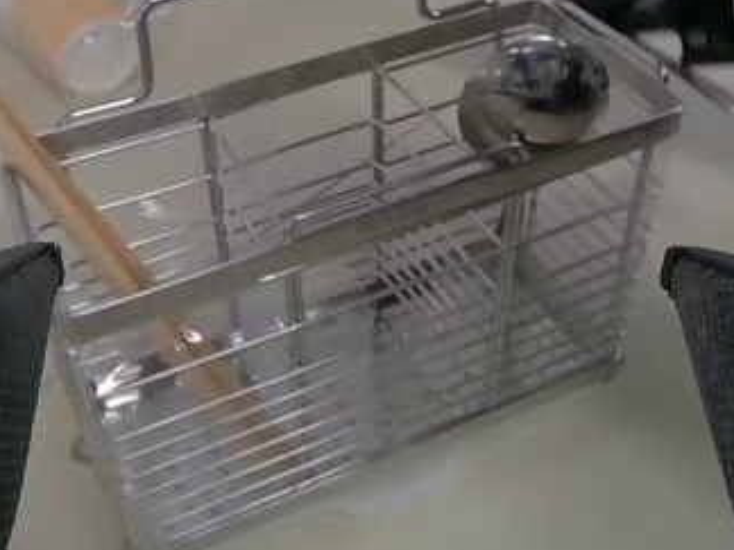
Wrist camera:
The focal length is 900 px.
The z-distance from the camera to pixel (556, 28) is 30.9 cm.
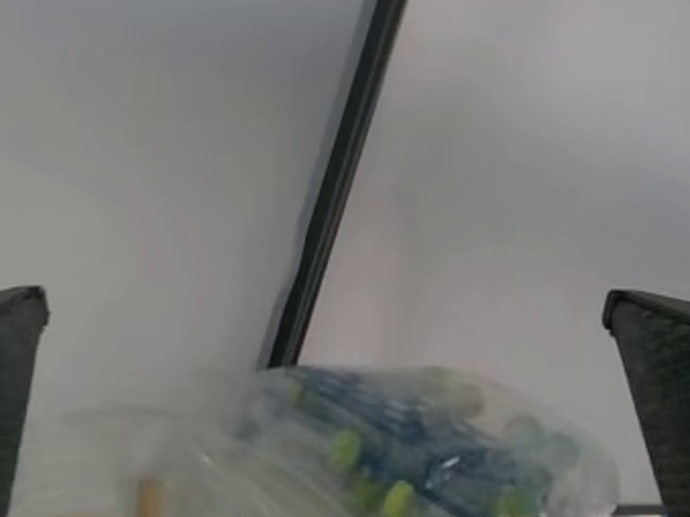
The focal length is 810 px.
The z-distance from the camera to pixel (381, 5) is 90.9 cm.
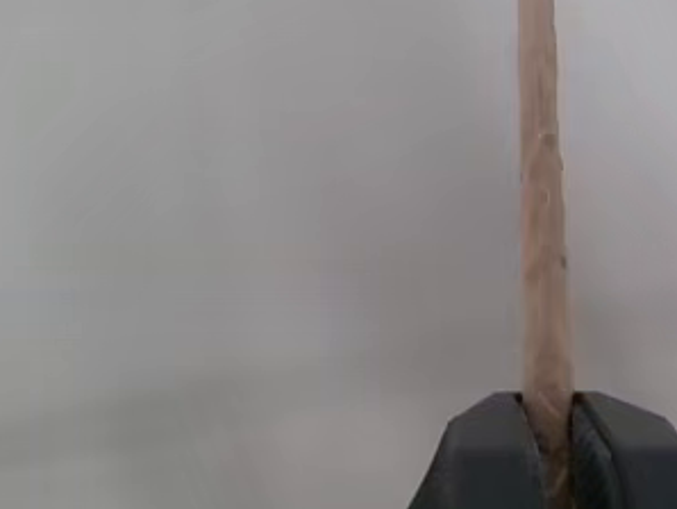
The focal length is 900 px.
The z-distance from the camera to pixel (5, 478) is 13.8 cm.
